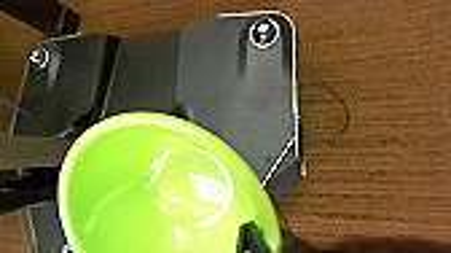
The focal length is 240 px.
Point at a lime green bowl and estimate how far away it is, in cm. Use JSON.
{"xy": [162, 192], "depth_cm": 16.3}
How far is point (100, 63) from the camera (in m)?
0.56
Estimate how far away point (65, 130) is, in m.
0.53
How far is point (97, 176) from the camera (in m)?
0.14
